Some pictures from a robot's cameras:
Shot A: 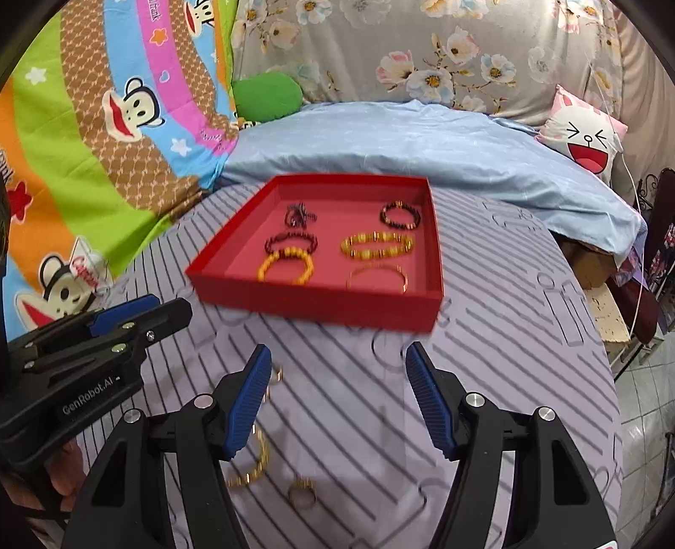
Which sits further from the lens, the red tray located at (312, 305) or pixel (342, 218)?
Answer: Pixel (342, 218)
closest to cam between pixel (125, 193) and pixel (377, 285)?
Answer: Pixel (377, 285)
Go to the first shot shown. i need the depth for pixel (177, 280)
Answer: Approx. 30.2 centimetres
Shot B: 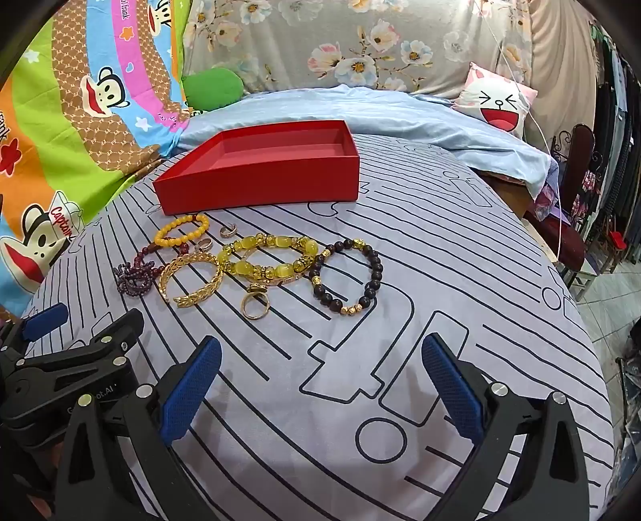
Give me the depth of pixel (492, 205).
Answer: Approx. 25.7 centimetres
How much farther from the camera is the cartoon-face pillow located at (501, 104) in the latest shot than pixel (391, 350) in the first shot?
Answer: 49.8 centimetres
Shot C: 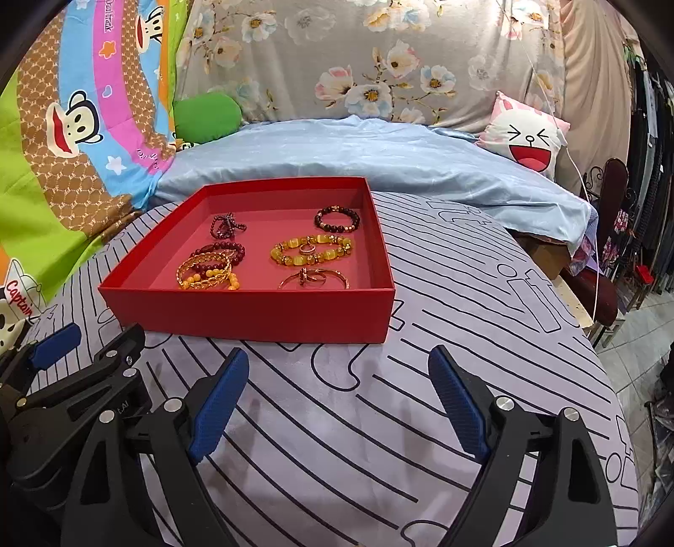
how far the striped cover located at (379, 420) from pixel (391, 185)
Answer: Approx. 44.1 centimetres
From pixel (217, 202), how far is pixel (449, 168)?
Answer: Approx. 46.8 centimetres
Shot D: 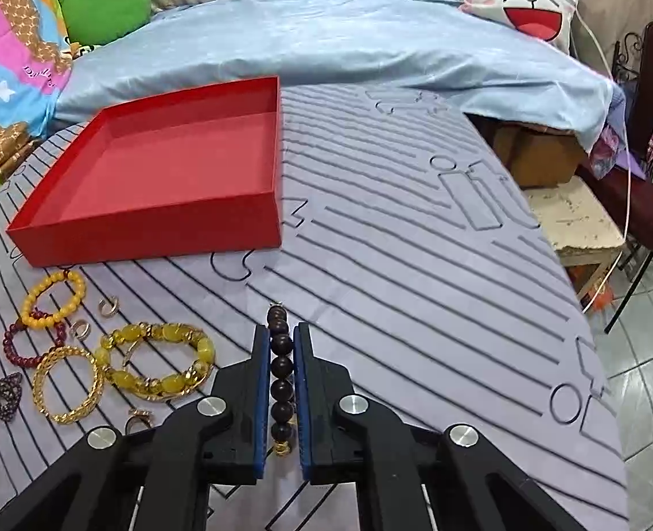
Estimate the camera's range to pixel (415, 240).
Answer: Approx. 25.7 centimetres
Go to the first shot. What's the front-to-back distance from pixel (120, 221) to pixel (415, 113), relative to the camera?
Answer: Approx. 48.3 centimetres
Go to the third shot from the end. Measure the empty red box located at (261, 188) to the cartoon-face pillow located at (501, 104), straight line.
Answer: Approx. 118.7 centimetres
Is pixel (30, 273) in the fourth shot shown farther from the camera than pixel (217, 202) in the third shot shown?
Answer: No
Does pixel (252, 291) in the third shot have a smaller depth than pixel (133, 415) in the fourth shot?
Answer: Yes
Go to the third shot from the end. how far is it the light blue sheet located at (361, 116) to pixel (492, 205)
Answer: Approx. 42.4 centimetres
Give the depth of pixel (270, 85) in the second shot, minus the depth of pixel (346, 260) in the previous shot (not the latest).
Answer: 79.7 centimetres
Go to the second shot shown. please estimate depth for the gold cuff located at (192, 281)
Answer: Approx. 18.7 centimetres
